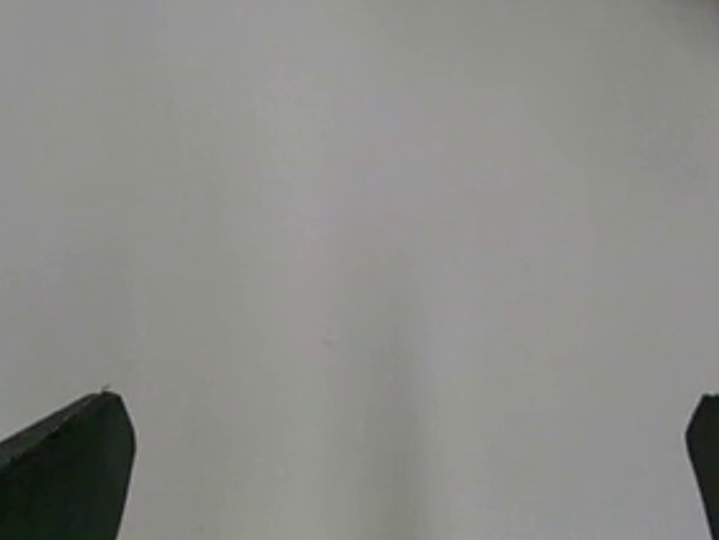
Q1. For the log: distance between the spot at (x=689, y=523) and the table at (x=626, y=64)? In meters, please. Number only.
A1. 0.190

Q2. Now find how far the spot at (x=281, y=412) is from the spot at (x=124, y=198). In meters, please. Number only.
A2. 0.109

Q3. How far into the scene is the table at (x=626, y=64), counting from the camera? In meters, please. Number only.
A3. 0.411

